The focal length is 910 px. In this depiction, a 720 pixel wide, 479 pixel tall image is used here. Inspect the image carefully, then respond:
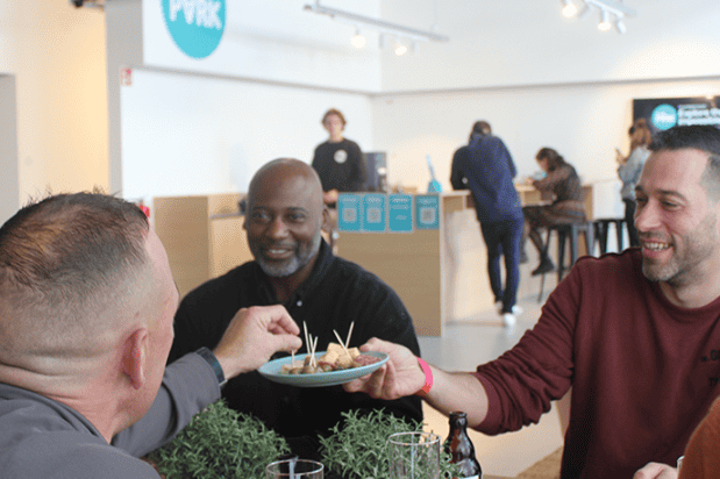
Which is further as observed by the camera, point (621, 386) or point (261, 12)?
point (261, 12)

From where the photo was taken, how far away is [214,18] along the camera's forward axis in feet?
30.7

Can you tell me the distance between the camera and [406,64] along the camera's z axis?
12.7 m

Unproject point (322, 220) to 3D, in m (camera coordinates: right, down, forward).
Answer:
(-0.11, -0.06, 2.64)

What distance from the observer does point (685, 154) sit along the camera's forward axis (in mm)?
2166

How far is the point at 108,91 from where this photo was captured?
8.60 m

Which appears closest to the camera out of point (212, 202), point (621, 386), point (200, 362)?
point (200, 362)

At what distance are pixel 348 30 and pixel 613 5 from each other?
367 centimetres

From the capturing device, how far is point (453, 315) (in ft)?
26.9

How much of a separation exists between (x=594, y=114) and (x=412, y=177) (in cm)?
275

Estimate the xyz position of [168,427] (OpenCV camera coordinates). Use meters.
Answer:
(-0.33, 0.32, 1.57)

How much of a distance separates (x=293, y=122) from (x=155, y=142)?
2605 mm

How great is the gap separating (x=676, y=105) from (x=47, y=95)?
7594 mm

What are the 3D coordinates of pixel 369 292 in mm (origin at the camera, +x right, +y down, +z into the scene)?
(25, 143, 2442)

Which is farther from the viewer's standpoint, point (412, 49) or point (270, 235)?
point (412, 49)

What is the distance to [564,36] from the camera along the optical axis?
1182 centimetres

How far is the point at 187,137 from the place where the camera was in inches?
374

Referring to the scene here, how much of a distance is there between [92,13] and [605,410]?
8741mm

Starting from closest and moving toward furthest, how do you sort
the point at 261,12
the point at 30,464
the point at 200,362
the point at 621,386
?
the point at 30,464
the point at 200,362
the point at 621,386
the point at 261,12

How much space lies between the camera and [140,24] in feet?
27.5

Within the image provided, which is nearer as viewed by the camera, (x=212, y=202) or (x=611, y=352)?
(x=611, y=352)

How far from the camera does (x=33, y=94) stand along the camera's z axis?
8.83 meters

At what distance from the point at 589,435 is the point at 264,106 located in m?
8.95
